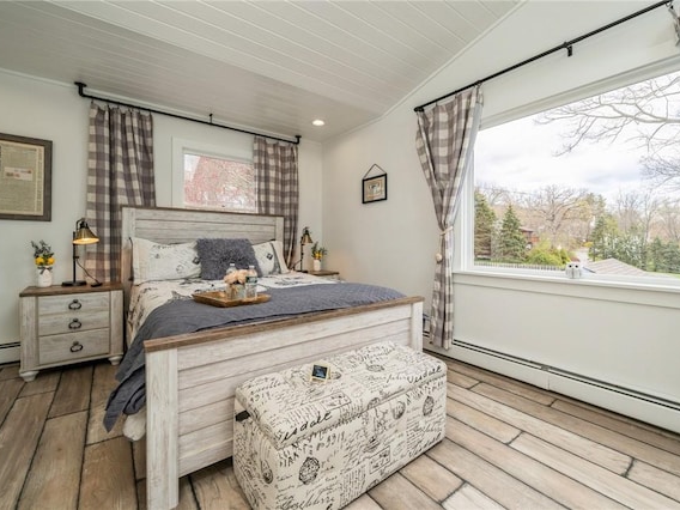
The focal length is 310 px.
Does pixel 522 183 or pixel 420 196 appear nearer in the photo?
pixel 522 183

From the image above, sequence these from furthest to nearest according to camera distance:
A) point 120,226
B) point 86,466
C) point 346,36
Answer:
point 120,226, point 346,36, point 86,466

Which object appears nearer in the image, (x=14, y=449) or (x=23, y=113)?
(x=14, y=449)

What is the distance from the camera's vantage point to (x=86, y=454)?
1559mm

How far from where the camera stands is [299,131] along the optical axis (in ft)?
12.8

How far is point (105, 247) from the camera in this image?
2.91 m

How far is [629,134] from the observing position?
6.20ft

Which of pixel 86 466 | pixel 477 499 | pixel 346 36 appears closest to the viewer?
pixel 477 499

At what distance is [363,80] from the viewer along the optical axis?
2883 millimetres

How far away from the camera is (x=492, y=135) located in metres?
2.60

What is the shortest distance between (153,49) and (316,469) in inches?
112

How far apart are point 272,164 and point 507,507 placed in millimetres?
3697

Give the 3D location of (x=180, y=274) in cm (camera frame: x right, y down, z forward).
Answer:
(-138, 17, 276)

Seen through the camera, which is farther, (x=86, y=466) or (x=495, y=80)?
(x=495, y=80)

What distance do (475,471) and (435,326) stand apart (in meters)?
1.42

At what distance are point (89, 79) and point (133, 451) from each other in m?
2.94

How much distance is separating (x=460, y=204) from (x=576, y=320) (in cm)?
122

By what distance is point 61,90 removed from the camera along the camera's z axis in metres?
2.80

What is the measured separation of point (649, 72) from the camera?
1763 mm

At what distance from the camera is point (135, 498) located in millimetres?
1295

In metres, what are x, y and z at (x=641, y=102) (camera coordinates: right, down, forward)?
(1.84, -0.93, 1.84)

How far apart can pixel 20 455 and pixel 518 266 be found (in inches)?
126

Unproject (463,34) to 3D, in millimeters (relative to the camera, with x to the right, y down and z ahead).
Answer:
(991, -1757, 2451)
